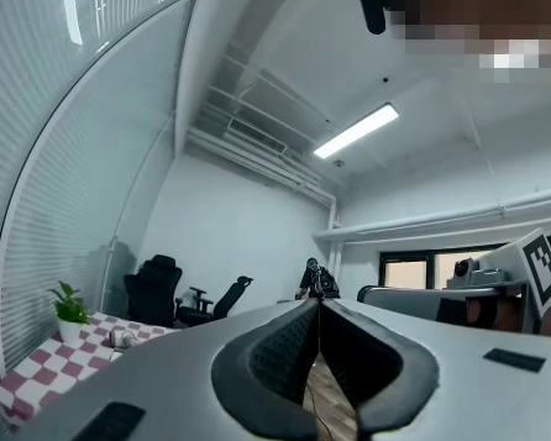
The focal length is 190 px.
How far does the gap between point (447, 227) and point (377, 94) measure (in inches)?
82.03

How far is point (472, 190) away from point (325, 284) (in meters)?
2.42

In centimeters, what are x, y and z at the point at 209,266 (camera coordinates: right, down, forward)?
(-103.2, 70.4, 287.6)

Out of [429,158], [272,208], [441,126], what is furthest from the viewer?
[272,208]

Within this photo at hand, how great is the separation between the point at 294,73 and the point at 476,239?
3.35m

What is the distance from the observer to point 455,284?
12.5cm

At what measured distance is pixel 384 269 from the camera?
9.652 ft

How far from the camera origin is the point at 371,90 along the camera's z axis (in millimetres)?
1808

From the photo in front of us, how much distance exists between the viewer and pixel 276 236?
3.46 m

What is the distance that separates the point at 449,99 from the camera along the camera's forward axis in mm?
1365

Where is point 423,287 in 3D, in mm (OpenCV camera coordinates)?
(2222, 1101, 2222)

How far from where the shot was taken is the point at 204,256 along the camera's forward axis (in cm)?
286.4

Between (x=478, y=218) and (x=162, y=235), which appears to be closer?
(x=478, y=218)

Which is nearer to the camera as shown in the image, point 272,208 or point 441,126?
point 441,126

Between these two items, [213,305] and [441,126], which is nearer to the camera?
[441,126]

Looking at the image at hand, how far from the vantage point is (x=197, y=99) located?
2110 mm

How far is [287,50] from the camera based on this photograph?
1.68 metres

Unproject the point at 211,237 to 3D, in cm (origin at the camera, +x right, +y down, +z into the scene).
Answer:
(-100.4, 27.4, 295.1)

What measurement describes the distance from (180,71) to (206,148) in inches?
64.80

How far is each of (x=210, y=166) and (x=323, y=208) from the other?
8.102ft

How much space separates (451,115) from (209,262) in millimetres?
4121

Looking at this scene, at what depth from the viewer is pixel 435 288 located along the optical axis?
2.05 meters

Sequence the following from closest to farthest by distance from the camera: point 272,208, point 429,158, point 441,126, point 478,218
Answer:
point 478,218, point 441,126, point 429,158, point 272,208
